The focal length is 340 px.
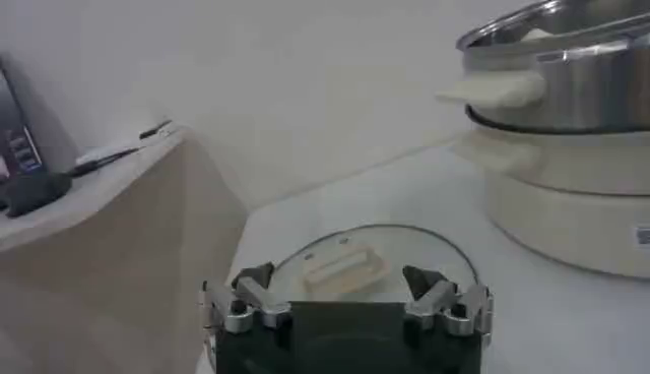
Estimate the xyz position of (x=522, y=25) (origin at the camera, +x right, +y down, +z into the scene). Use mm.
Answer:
(250, -202, 416)

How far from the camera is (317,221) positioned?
0.584 metres

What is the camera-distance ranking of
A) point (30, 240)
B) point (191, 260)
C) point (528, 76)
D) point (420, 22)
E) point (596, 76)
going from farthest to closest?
point (191, 260)
point (420, 22)
point (30, 240)
point (528, 76)
point (596, 76)

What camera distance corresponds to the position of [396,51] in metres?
0.608

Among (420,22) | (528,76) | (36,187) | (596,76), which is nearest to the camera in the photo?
(596,76)

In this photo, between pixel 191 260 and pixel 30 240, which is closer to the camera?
pixel 30 240

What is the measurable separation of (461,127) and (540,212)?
38.7 cm

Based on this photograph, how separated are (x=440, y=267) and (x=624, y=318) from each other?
16.0cm

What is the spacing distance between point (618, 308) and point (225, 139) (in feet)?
1.995

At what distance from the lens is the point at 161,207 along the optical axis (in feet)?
2.288

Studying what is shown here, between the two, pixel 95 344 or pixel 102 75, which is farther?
pixel 95 344

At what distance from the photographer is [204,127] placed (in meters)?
0.641

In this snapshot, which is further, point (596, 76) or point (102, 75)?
point (102, 75)

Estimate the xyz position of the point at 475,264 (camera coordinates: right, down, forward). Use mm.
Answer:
(172, 87, 375)

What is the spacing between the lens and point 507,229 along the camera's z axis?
0.383m

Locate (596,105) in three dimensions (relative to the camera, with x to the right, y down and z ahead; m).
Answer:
(0.198, -0.060, 0.241)

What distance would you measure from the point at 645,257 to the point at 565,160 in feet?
0.345

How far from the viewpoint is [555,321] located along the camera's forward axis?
290 millimetres

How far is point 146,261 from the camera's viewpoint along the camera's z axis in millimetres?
743

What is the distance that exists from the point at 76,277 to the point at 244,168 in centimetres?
46.1

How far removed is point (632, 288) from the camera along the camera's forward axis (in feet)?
0.953

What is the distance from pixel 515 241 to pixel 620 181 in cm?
14.1

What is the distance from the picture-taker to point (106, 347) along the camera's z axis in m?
0.831
